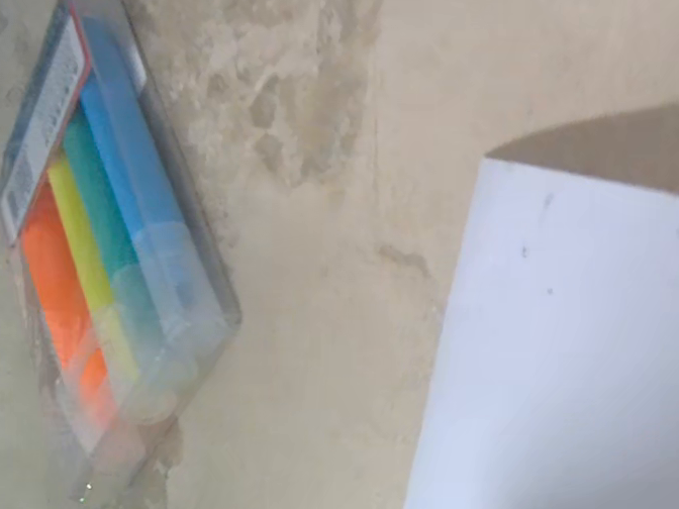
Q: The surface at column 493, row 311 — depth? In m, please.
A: 0.120 meters
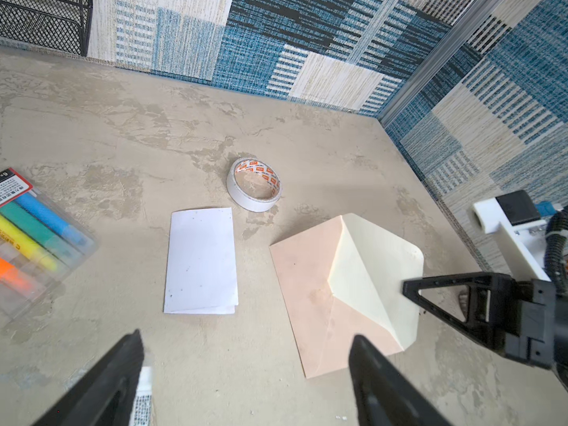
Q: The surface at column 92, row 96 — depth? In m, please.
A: 0.386 meters
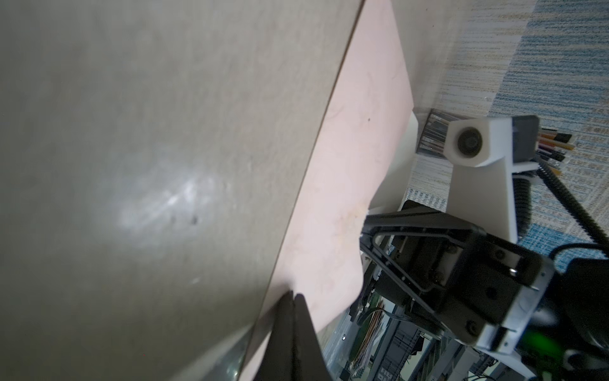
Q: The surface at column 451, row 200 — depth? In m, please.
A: 0.186 meters
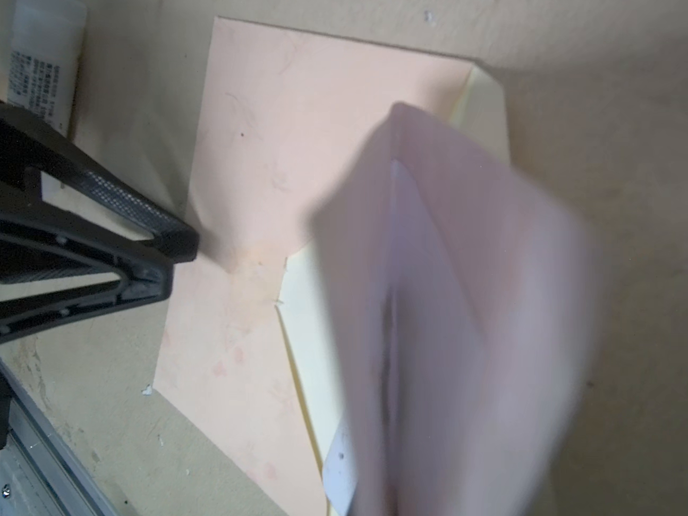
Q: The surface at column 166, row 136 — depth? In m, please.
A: 0.173 meters
